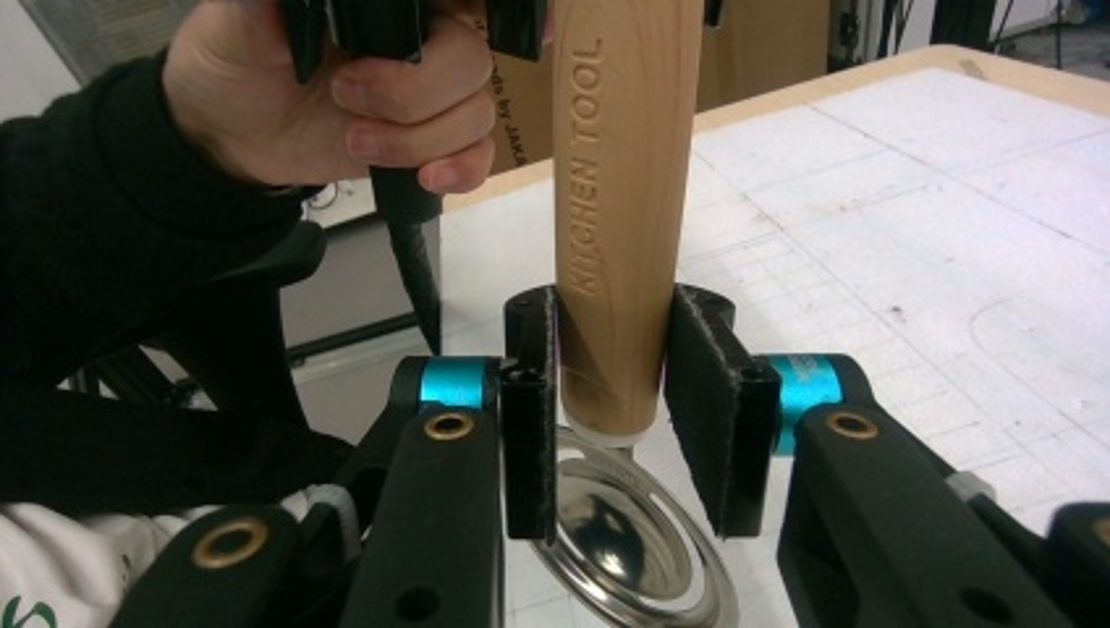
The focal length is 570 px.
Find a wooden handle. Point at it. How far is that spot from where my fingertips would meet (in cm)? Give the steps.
Where the fingertips would meet: pixel (599, 346), depth ≈ 11.2 cm
Wooden handle: pixel (626, 40), depth ≈ 7.7 cm
Forward = object depth - fingertip depth = 7.7 - 11.2 = -3.5 cm
Right of the fingertips ≈ 0.1 cm
Down from the fingertips ≈ -4.4 cm
Straight-line distance = √(forward² + right² + down²) = √((-3.5)² + 0.1² + (-4.4)²) = 5.6 cm
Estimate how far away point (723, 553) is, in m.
0.225
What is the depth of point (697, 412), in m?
0.088
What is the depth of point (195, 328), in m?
0.448
